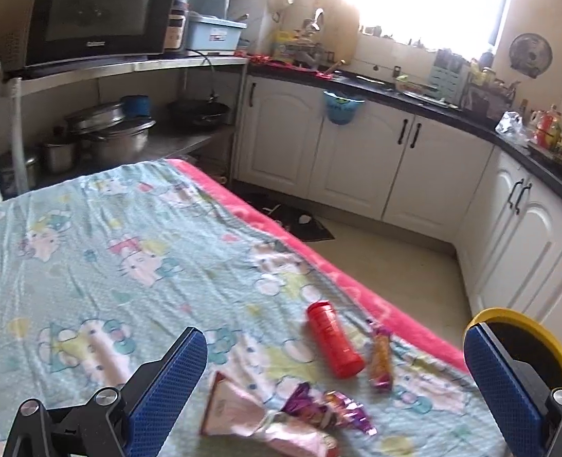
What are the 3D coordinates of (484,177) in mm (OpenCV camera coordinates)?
(953, -260, 1272)

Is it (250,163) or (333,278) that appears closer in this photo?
(333,278)

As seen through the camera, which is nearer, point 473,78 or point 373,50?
point 473,78

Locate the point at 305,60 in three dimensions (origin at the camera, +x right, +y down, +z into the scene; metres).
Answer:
(0.110, -0.995, 1.690)

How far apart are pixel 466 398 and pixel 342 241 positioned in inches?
51.73

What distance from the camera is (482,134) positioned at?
1.208 meters

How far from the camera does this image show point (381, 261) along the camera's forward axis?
1.462m

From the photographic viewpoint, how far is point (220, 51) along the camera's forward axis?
1270 mm

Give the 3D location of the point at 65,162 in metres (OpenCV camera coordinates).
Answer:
(-0.725, -0.221, 0.857)

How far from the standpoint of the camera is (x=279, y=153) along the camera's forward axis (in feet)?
5.266

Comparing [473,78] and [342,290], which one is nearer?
[342,290]

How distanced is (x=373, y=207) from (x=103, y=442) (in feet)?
5.322

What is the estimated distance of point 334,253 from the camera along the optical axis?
147.6 centimetres

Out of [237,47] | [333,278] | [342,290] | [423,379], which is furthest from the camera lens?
[237,47]

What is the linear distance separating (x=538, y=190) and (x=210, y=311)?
3.356ft

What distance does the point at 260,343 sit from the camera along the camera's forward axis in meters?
0.320

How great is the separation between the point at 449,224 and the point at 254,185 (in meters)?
1.072

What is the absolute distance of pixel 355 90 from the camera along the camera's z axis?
1325 millimetres

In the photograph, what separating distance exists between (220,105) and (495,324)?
147.1 centimetres

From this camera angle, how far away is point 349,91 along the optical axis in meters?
1.334

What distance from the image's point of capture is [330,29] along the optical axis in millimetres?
1637

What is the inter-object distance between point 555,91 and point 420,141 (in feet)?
3.778

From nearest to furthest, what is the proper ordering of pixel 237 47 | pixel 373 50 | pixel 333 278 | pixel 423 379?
pixel 423 379 < pixel 333 278 < pixel 237 47 < pixel 373 50
